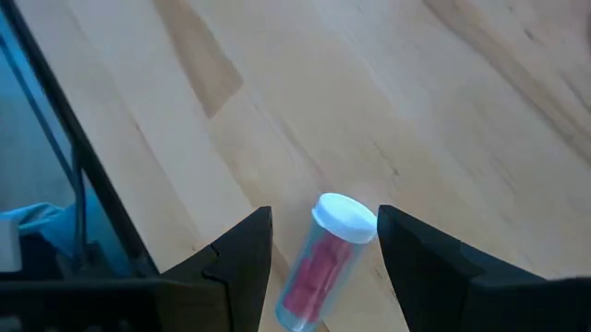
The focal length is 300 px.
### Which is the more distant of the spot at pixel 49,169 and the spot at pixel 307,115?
The spot at pixel 49,169

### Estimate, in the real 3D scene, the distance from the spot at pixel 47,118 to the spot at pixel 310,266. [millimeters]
Around 256 millimeters

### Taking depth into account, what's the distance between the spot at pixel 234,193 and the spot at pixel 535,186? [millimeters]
Around 135 millimeters

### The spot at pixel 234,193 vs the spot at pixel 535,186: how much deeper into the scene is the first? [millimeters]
Around 60 millimeters

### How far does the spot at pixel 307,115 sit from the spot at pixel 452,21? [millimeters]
Around 69 millimeters

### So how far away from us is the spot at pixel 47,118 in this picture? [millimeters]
Around 243 millimeters

